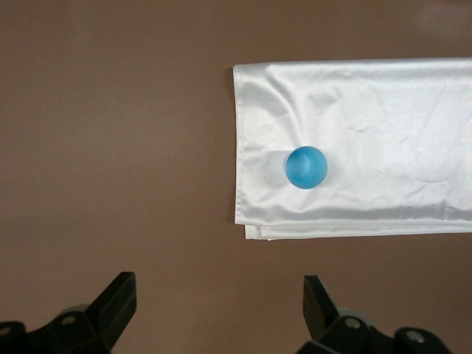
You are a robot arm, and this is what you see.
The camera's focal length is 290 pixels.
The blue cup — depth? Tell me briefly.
About 49.0 cm.
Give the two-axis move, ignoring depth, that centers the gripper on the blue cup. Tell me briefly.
I'd say 12.5 cm right and 5.8 cm up.
